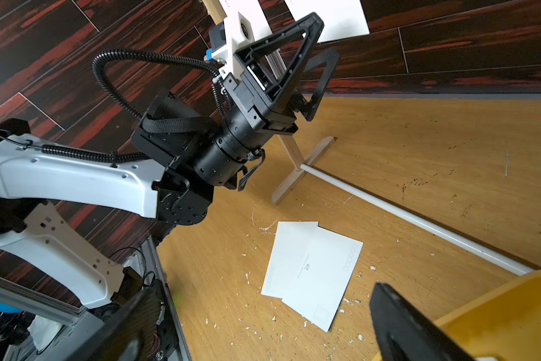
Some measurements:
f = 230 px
Q1. Left or right: where is the yellow tray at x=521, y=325 relative to the jaws?
A) right B) left
A1. A) right

Q2. Ignoring left-right and up-down, how far ahead of the fingers along the approach axis is the yellow tray?
A) 286 millimetres B) 156 millimetres C) 85 millimetres
A2. C) 85 millimetres

Q3. Is moving up or moving down in the wrist cam view what aims the gripper at the yellow tray?
A) down B) up
A3. A) down

